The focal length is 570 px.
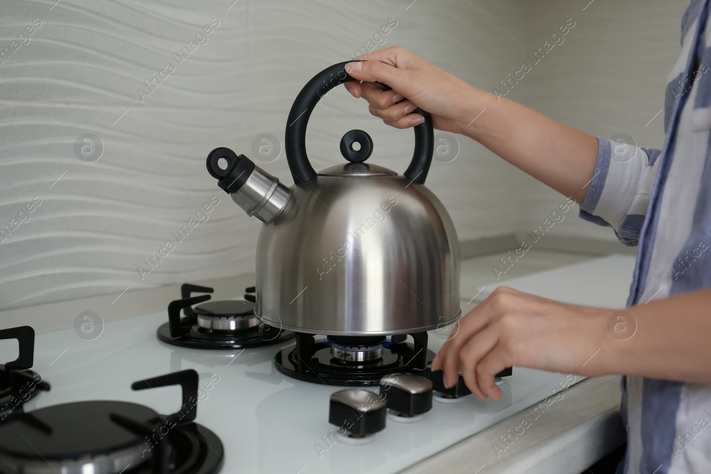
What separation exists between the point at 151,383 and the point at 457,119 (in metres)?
0.49

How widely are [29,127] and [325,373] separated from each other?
1.77 feet

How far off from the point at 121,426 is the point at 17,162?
0.53 meters

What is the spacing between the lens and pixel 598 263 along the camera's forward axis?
1.36 meters

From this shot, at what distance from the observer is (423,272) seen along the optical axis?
61cm

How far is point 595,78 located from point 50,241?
1395mm

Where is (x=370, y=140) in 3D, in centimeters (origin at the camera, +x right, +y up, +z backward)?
(2, 11, -67)

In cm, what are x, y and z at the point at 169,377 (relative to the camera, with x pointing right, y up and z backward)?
(-15, -12, -47)

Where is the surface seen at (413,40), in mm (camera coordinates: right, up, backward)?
(137, 464, -1342)

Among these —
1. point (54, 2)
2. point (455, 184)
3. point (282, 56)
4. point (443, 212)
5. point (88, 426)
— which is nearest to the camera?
point (88, 426)

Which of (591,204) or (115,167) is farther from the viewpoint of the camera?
(115,167)

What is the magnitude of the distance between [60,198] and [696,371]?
81 centimetres

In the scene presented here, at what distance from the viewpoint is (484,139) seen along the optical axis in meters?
0.74

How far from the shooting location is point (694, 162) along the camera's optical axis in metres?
0.51

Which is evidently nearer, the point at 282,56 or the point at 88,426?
the point at 88,426

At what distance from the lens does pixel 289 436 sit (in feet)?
1.61

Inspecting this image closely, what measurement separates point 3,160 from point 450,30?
3.51 feet

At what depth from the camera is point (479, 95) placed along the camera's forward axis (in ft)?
2.37

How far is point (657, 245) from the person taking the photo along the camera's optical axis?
1.72 feet

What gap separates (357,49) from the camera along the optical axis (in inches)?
47.4

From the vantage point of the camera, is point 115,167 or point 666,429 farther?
point 115,167

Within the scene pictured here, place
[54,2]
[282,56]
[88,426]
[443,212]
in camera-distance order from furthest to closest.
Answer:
[282,56] > [54,2] > [443,212] > [88,426]

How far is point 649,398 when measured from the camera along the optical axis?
0.50m
